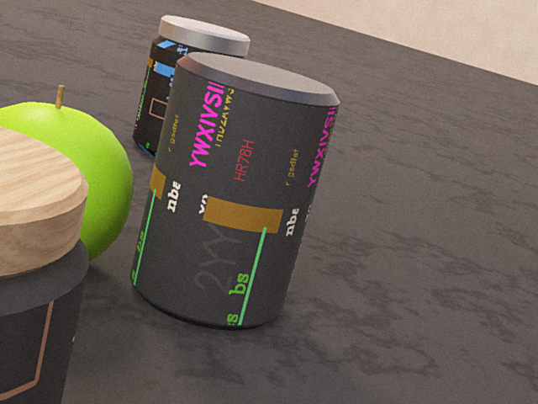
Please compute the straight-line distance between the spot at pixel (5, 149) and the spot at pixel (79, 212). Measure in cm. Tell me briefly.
It comes to 3.1 cm.
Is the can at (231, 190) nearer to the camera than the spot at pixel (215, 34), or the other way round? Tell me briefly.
Should be the can at (231, 190).
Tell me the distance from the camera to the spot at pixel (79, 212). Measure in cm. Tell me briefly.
It's about 17.9 cm away.
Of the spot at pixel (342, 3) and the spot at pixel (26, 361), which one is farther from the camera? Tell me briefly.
The spot at pixel (342, 3) lies farther out.
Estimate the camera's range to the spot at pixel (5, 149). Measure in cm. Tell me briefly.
Somewhere near 19.6 cm.
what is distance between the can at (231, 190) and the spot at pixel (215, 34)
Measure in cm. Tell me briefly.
Around 27.1 cm.
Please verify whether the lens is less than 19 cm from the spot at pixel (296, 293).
no
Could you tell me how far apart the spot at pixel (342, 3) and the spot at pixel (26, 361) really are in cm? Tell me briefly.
They're about 320.8 cm apart.
